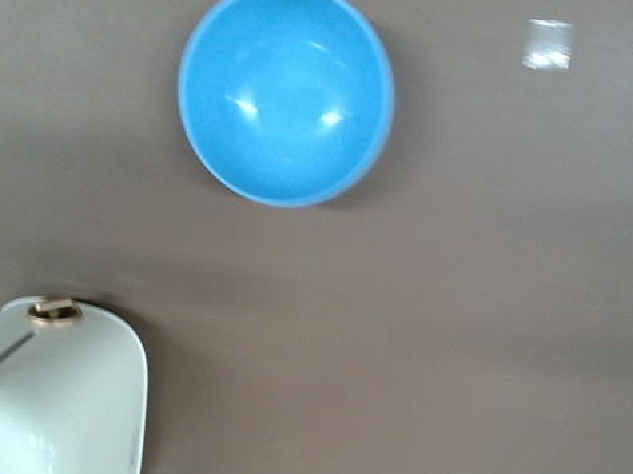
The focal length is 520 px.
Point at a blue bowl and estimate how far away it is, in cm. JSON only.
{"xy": [283, 91], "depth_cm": 37.1}
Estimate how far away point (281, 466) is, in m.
0.492
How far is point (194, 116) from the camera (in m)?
0.340
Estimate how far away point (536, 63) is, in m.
0.364
